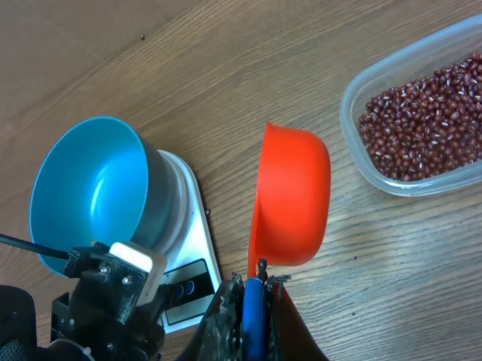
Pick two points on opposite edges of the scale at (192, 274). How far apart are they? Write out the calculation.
Actual span ≈ 19.2 cm
Edge pixels: (178, 157), (191, 325)
Apparent span = √((191 − 178)² + (325 − 157)²) = 169 px
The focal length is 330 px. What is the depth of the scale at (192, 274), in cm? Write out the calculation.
Distance = focal length × actual span ÷ apparent span = 330 × 19.2 ÷ 169 = 37.5 cm
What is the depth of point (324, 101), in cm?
36.8
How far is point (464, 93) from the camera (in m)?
0.27
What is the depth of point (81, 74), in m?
0.56
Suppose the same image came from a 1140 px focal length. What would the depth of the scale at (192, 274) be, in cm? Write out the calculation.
Distance = focal length × actual span ÷ apparent span = 1140 × 19.2 ÷ 169 = 129.5 cm
